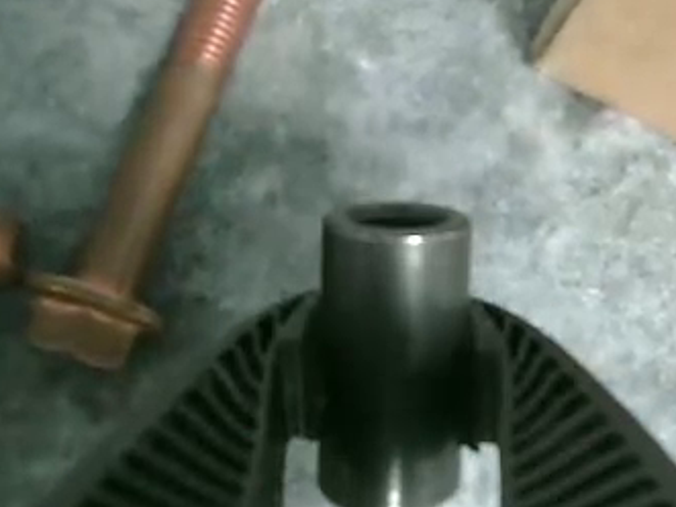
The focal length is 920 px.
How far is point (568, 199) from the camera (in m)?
0.152
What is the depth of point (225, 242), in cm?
14.1
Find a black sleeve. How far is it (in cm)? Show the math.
Position in the image: (395, 311)
Edges: (305, 360), (470, 360)
Apparent size = 470 − 305 = 165 px
True size ≈ 2.0 cm
Depth = focal length × true size ÷ apparent size = 920 × 2.0 ÷ 165 = 11.2 cm
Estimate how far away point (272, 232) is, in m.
0.142
